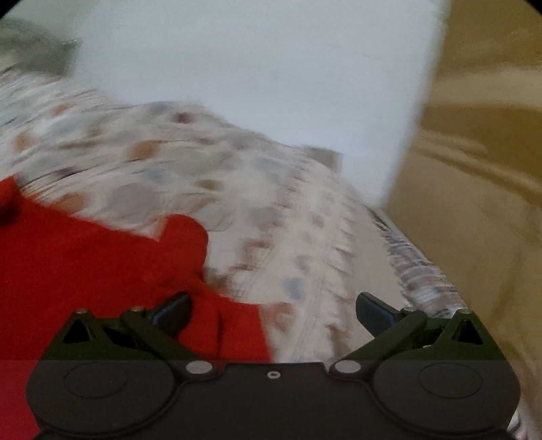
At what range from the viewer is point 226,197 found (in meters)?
0.36

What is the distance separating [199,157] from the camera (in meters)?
0.40

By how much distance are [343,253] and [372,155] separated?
1091 mm

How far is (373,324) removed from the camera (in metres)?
0.11

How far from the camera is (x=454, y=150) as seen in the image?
0.75 metres

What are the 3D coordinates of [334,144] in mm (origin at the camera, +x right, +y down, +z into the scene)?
(314, -457, 1229)

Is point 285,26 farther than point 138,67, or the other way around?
point 138,67

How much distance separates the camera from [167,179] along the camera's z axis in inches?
13.17

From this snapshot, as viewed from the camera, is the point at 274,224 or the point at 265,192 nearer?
the point at 274,224

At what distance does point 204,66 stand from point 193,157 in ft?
3.49

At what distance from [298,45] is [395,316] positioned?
1366mm

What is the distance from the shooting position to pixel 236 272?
246 mm

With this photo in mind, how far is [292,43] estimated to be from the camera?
1.03m

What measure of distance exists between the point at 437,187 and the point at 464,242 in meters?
0.30

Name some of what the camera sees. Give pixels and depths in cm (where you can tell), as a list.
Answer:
- spotted bed cover [271,210]: 36.6 cm
- pale wall [253,67]: 109.6 cm
- red garment [84,263]

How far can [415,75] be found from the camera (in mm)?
1011

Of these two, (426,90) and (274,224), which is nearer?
(274,224)

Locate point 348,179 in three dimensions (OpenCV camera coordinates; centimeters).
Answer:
(39.9, -28.9, 129.5)
